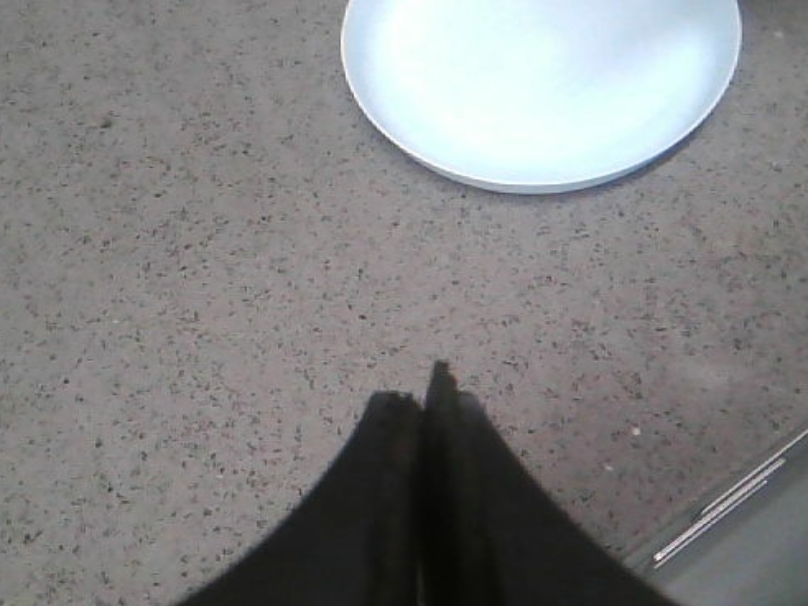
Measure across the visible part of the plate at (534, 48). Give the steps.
Actual size ≈ 18.1 cm
Opposite edges: (343, 50), (738, 50)
Apparent size = 738 − 343 = 395 px
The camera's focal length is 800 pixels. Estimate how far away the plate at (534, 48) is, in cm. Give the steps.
Depth = focal length × actual size ÷ apparent size = 800 × 18.1 ÷ 395 = 36.7 cm
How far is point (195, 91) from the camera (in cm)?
40.2
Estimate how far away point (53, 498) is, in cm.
30.7
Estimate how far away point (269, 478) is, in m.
0.302
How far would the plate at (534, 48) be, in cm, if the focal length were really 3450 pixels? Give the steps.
Depth = focal length × actual size ÷ apparent size = 3450 × 18.1 ÷ 395 = 158.1 cm
